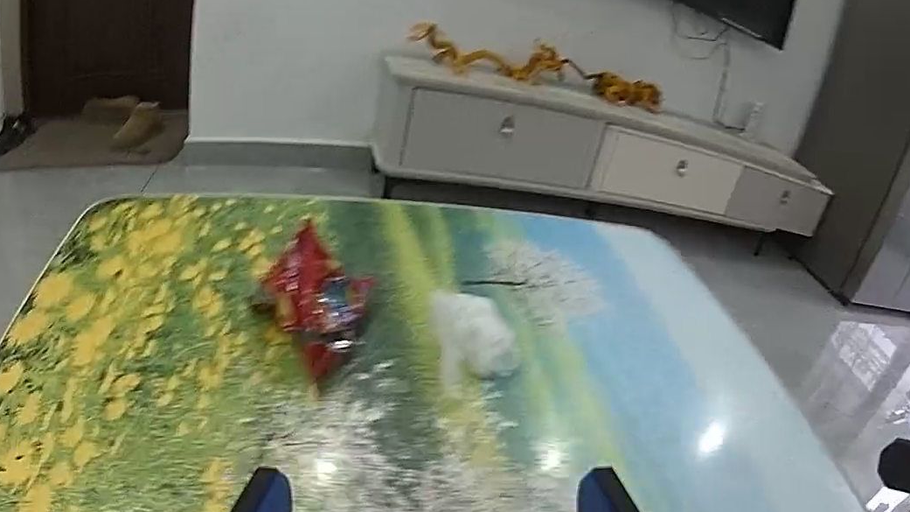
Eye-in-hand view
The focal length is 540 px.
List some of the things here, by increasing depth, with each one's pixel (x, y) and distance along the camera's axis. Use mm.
red snack bag: [308, 292]; 293 mm
white crumpled tissue: [471, 331]; 339 mm
white TV cabinet: [434, 122]; 1356 mm
golden dragon figurine: [545, 59]; 1458 mm
shoe: [144, 121]; 1655 mm
shoe: [100, 109]; 1767 mm

